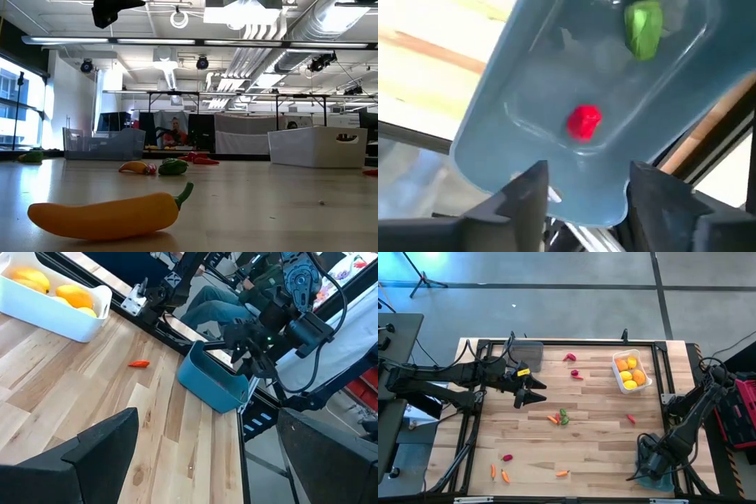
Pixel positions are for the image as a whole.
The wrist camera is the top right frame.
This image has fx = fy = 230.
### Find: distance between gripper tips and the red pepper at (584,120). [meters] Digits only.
0.106

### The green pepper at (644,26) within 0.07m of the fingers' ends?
No.

